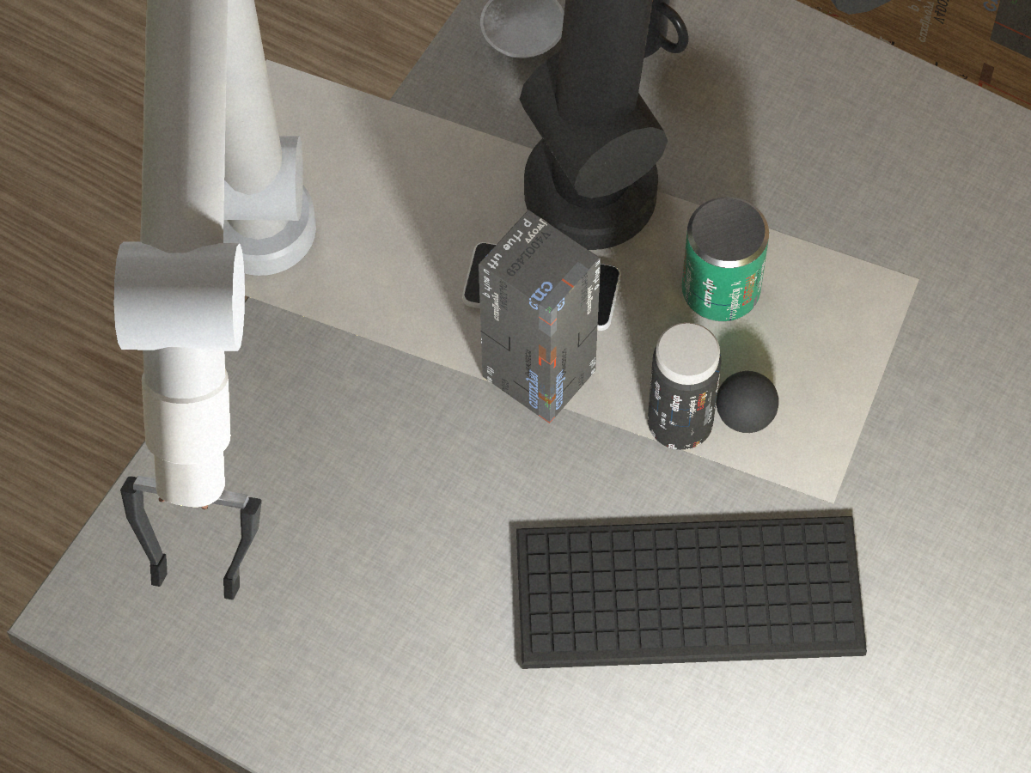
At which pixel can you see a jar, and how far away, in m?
(684,386), 2.383 m

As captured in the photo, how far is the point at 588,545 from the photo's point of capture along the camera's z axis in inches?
96.00

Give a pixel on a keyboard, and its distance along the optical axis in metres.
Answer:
[689, 593], 2.414 metres

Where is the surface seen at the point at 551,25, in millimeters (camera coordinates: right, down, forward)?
(35, -355, 2699)

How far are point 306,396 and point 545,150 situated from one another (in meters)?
0.330

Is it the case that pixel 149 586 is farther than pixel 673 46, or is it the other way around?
pixel 673 46

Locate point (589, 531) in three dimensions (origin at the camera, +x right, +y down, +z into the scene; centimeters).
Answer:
(6.6, 12.9, 244.5)

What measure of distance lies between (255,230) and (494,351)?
10.28 inches

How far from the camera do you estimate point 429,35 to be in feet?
12.523

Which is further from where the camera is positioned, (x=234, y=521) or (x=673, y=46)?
(x=673, y=46)

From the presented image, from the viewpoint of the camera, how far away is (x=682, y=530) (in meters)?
2.441

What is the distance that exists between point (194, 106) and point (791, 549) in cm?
74.0

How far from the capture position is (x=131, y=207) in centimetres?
369.3

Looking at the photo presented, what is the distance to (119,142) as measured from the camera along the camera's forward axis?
12.272 feet

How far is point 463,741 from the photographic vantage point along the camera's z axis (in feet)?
7.776

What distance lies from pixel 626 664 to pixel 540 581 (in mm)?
105

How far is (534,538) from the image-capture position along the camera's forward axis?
96.01 inches

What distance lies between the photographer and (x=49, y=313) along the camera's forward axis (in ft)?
11.875
